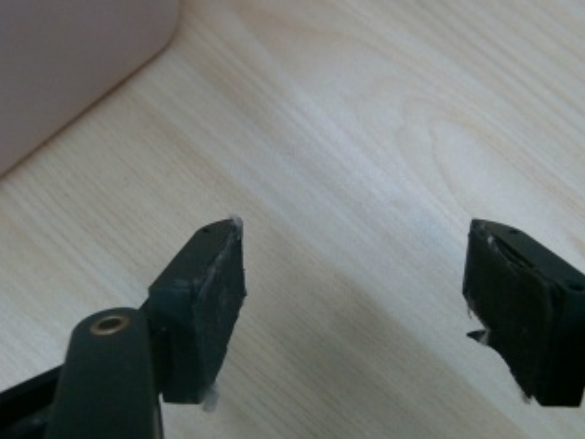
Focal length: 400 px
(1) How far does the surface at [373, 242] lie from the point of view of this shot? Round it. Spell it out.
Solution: Fourteen centimetres.
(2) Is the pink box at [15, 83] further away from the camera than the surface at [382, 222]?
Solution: No.
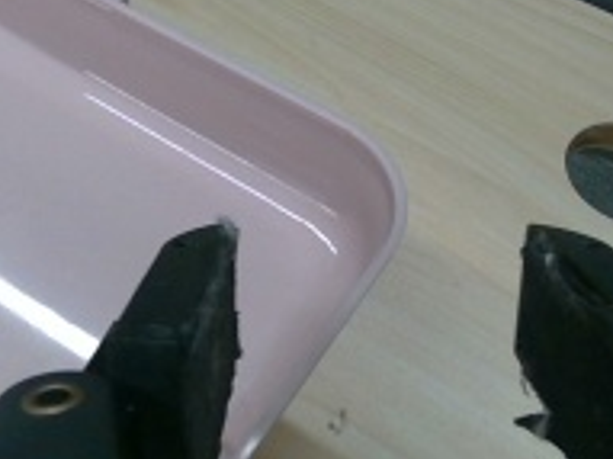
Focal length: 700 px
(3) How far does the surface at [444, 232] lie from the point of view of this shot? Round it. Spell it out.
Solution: Twenty-six centimetres.
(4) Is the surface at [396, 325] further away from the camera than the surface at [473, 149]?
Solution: No.
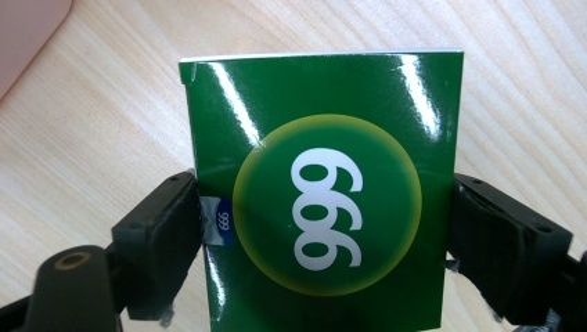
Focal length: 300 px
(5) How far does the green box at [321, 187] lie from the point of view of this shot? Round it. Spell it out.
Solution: Eight centimetres.
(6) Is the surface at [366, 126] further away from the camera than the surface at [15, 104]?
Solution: No.
